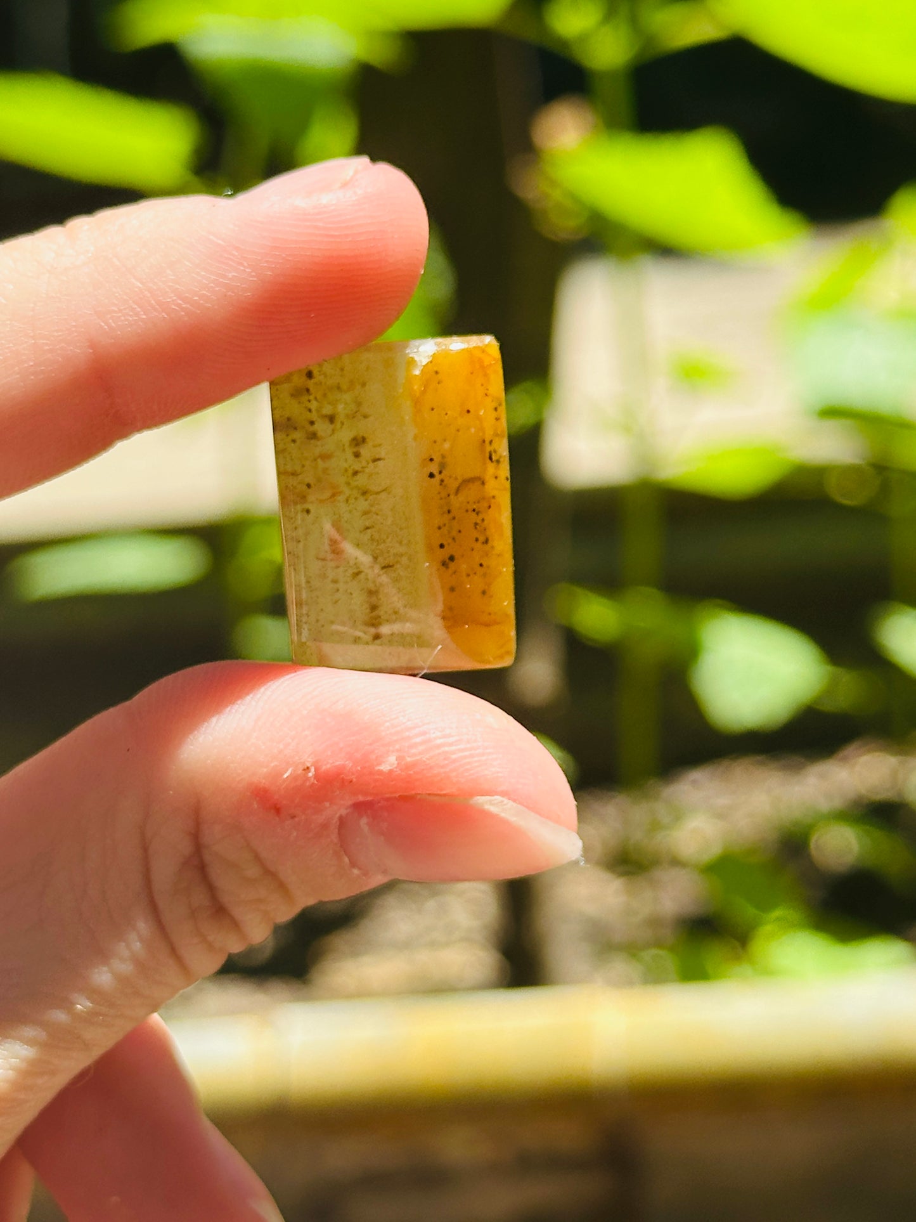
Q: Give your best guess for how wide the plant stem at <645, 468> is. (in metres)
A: About 0.007 m.
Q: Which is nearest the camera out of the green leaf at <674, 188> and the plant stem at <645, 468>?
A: The nearer one is the green leaf.
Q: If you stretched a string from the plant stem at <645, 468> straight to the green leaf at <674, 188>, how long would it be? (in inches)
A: 5.0 in
